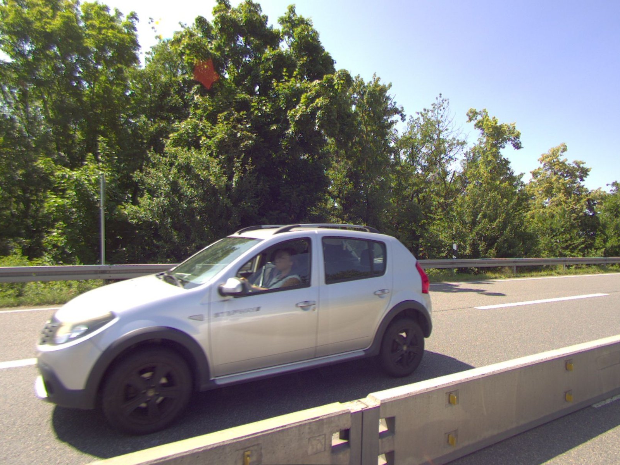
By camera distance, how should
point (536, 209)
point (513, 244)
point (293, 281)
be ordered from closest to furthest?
point (293, 281) < point (513, 244) < point (536, 209)

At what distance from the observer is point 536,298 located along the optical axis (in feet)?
31.6

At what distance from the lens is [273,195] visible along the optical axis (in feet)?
54.9

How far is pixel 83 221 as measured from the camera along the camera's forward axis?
41.8 feet

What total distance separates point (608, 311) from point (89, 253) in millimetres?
14700

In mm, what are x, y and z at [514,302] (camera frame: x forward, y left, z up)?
(8815, -4696, -1551)

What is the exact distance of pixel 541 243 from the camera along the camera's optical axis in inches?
1080

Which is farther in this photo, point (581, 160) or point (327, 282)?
point (581, 160)

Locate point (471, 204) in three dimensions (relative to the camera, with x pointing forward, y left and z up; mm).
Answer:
(21767, -9129, 1553)

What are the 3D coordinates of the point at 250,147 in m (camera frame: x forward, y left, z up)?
(14.67, 2.32, 3.13)

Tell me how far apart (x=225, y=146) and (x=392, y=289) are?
36.3ft

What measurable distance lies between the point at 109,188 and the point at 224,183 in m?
4.19

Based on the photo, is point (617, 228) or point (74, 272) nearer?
point (74, 272)

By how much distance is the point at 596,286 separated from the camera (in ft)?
39.8

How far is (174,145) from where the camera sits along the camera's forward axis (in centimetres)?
1458

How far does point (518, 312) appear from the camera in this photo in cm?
774

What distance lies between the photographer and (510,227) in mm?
21599

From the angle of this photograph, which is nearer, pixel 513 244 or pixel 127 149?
pixel 127 149

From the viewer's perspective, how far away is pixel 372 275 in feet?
14.6

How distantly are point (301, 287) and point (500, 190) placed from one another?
24612 millimetres

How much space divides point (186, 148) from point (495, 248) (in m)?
16.1

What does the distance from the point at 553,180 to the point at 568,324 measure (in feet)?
91.4

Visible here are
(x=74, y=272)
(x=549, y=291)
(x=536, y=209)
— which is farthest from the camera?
(x=536, y=209)
